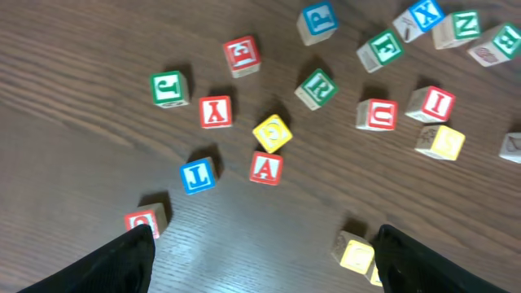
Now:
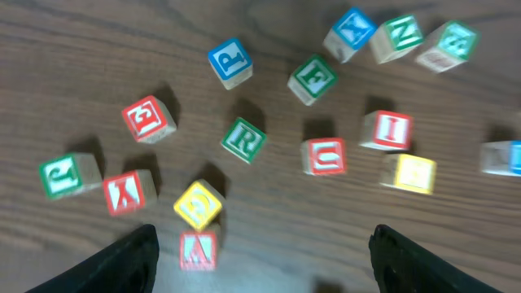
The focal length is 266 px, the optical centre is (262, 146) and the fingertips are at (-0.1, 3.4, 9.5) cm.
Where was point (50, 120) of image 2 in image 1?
[155, 42]
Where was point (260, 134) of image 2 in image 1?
[333, 86]
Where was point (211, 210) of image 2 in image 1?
[283, 139]
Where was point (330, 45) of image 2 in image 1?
[399, 25]
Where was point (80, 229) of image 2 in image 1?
[164, 137]
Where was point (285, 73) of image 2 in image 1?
[357, 42]
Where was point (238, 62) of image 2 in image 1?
[326, 22]
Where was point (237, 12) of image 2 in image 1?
out of view
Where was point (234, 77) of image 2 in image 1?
[320, 35]
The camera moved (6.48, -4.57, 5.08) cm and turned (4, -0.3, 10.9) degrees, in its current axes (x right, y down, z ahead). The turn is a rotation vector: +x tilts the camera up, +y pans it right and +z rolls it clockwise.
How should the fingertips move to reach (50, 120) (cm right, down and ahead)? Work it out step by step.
Same point in image 1: (155, 42)
Lens distortion: small
Corrected for the turn = (155, 42) rotated by (-4, 0.3, -10.9) degrees = (143, 84)
Shift in x = 143 − 50 = 93 px
Pixels from centre = 143 − 262 = -119 px
Depth = (focal length × move right − pixels from centre × move ahead) / shift = (266 × 6.48 − (-119) × 5.08) / 93 = (1723.68 − (-604.52)) / 93 = 2328.2 / 93 = 25.0 cm
Right of the camera ≈ -20.2 cm
Down from the camera ≈ -2.5 cm
From the fingertips = (right, down, depth) − fingertips = (-20.2, -2.5, 25.0) − (-0.1, 3.4, 9.5) = (-20.1, -5.9, 15.5) cm
If I closed now, would that point be between the fingertips? no
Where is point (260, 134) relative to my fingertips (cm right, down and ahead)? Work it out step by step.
Same point in image 1: (333, 86)
Lens distortion: small
Corrected for the turn = (333, 86) rotated by (-4, 0.3, -10.9) degrees = (323, 93)
Shift in x = 323 − 260 = 63 px
Pixels from centre = 323 − 262 = 61 px
Depth = (focal length × move right − pixels from centre × move ahead) / shift = (266 × 6.48 − 61 × 5.08) / 63 = (1723.68 − 309.88) / 63 = 1413.8 / 63 = 22.4 cm
Right of the camera = (x − centre x) × depth / focal length = (260 − 262) × 22.4 / 266 = -0.2 cm
Down from the camera = (y − centre y) × depth / focal length = (134 − 146) × 22.4 / 266 = -1.0 cm
From the fingertips = (right, down, depth) − fingertips = (-0.2, -1.0, 22.4) − (-0.1, 3.4, 9.5) = (-0.1, -4.4, 12.9) cm
If I closed now, would that point be between the fingertips? no
